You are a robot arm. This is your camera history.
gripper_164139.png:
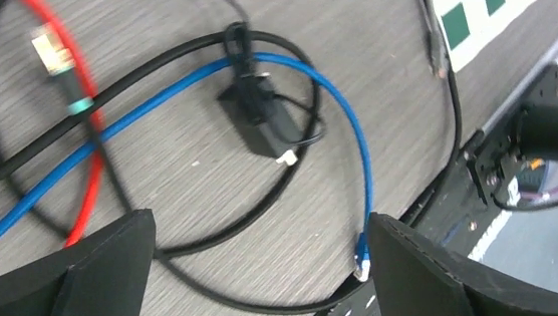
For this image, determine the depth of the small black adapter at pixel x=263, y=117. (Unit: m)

Around 0.264 metres.

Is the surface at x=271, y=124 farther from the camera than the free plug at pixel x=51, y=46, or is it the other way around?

The surface at x=271, y=124.

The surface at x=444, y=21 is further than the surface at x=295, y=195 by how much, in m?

Around 0.078 metres.

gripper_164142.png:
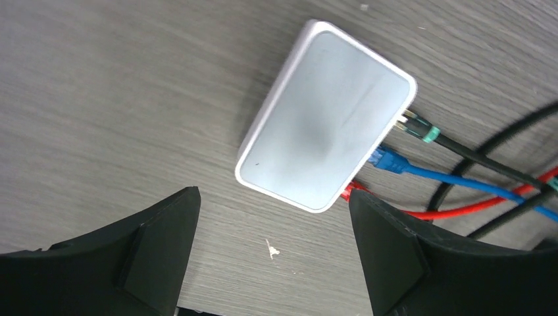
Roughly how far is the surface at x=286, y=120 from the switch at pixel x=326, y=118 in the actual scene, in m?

Around 0.023 metres.

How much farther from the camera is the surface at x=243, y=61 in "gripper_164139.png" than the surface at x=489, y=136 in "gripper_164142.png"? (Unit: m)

0.053 metres.

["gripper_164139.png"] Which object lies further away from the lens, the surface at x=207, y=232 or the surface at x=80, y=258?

The surface at x=207, y=232.

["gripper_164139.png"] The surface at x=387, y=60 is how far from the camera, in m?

Around 0.380 metres.

